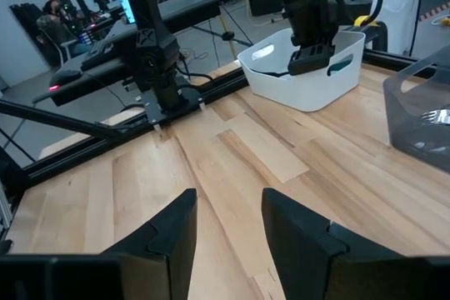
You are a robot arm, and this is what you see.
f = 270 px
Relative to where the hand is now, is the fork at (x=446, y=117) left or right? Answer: The fork at (x=446, y=117) is positioned to the gripper's right.
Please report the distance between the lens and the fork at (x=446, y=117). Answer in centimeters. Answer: From the viewpoint of this photo, the fork at (x=446, y=117) is 29.8cm away.
